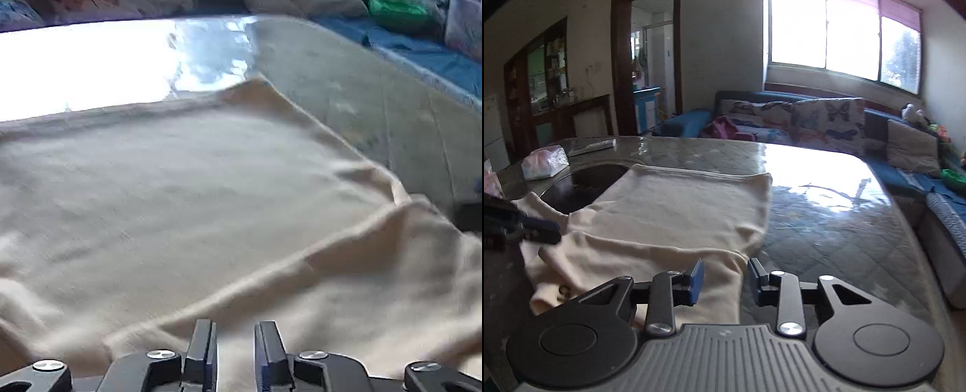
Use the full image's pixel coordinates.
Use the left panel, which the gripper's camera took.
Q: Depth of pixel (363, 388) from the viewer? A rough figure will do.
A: 10cm
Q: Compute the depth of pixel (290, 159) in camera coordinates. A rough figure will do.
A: 35cm
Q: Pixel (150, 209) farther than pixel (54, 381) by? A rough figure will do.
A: 19cm
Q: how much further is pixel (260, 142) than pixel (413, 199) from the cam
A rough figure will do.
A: 7cm
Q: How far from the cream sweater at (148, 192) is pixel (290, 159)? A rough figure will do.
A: 11cm
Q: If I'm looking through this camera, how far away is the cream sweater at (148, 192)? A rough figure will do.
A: 30cm
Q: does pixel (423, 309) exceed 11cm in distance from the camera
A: yes
